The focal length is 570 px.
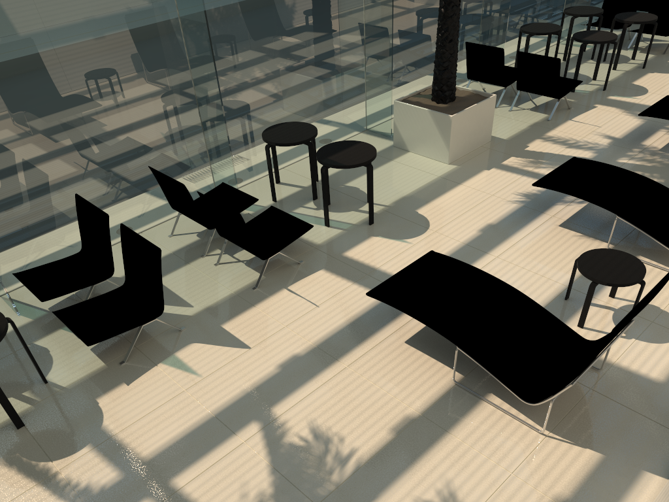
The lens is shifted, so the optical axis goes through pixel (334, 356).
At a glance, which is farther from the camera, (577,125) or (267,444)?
(577,125)

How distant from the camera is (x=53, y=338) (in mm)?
5466

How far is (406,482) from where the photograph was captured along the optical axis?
4.04m

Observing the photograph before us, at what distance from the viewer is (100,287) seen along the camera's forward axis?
19.9 ft

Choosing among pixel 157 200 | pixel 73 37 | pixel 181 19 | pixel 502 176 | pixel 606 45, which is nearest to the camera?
pixel 73 37

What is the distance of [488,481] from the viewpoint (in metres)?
4.00

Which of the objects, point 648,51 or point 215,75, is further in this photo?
point 648,51

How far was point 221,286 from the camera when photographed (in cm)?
595

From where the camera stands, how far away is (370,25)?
7.77m

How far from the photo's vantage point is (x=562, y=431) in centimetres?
429

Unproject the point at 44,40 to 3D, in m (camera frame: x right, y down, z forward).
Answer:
(-2.68, -2.93, 5.26)

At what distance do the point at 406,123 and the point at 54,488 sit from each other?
6.41m

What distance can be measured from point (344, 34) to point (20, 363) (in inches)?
231

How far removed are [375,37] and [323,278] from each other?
4.07 m

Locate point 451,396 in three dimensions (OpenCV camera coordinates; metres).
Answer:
(0.95, 0.32, 4.62)

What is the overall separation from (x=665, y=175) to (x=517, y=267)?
2952 millimetres

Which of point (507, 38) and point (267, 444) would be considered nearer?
point (267, 444)

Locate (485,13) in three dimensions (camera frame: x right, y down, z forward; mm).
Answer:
(2498, -5697, 9448)

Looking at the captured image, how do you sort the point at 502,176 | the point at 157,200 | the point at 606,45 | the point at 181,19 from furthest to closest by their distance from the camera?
the point at 606,45 > the point at 502,176 > the point at 157,200 > the point at 181,19

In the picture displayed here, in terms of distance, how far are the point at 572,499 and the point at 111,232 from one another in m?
5.56

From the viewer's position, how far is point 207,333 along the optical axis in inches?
212

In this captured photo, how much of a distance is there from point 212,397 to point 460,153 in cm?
520

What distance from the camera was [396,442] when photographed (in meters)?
4.31
